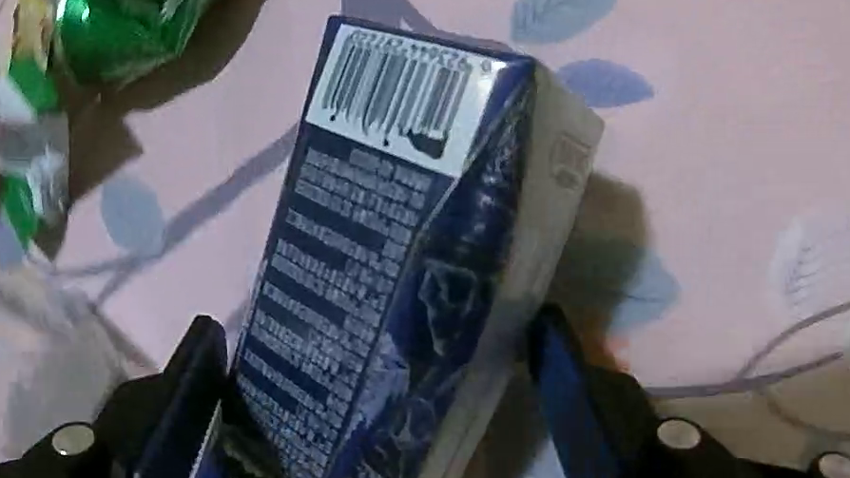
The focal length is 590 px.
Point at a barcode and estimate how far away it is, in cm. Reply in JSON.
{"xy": [390, 86], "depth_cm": 9.7}
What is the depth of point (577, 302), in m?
0.149
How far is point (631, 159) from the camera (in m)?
0.157
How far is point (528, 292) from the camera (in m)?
0.104
